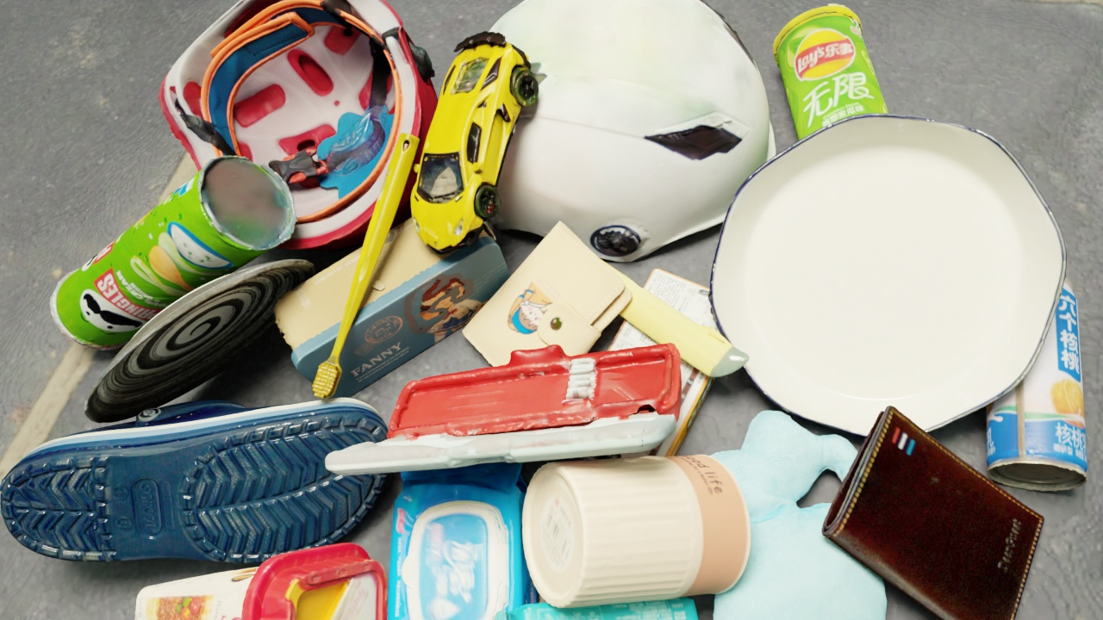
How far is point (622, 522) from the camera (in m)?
0.430
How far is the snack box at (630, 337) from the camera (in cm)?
56.8
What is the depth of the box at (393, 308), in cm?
59.6
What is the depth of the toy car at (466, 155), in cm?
54.4
